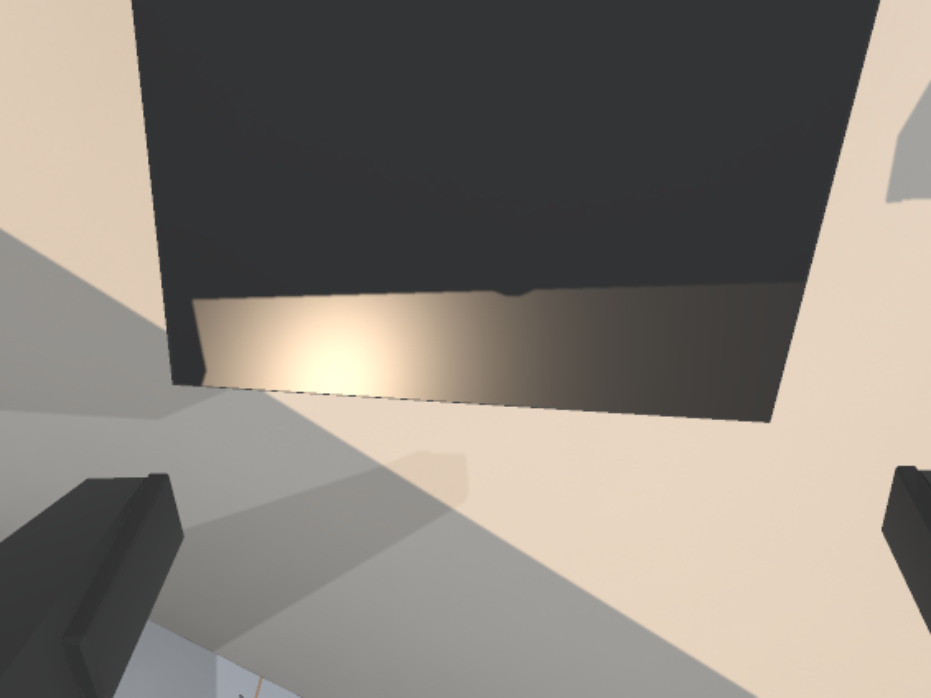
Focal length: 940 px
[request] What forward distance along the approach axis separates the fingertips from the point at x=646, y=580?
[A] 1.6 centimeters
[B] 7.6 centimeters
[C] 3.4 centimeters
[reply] [C] 3.4 centimeters
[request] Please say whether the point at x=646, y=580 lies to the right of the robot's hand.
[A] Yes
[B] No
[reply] [A] Yes
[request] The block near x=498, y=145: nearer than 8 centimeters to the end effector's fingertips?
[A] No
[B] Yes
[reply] [B] Yes
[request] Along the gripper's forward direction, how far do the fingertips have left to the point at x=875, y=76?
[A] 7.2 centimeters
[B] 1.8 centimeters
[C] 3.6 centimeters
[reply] [C] 3.6 centimeters
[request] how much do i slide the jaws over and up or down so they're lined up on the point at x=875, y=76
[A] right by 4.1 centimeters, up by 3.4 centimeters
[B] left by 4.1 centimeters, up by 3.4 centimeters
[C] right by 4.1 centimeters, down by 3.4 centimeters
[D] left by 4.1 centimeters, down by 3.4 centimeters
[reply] [A] right by 4.1 centimeters, up by 3.4 centimeters
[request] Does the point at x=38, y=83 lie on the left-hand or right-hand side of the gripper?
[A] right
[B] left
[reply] [B] left
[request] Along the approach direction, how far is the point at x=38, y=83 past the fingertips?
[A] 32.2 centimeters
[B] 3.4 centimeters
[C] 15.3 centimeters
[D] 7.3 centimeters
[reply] [B] 3.4 centimeters
